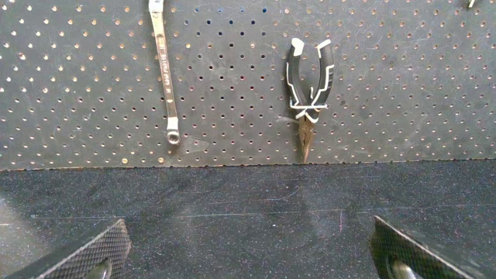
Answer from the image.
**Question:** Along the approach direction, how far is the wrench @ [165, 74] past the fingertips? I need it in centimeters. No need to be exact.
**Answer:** About 24 cm.

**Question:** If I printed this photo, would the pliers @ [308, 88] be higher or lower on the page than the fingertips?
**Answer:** The pliers @ [308, 88] is higher in the photo.

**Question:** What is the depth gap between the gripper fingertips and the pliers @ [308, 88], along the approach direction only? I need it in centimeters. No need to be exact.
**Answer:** Approx. 26 cm.

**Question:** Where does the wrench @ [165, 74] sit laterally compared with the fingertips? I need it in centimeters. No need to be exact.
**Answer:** 11 cm left.

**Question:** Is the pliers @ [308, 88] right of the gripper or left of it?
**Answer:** The pliers @ [308, 88]? right.

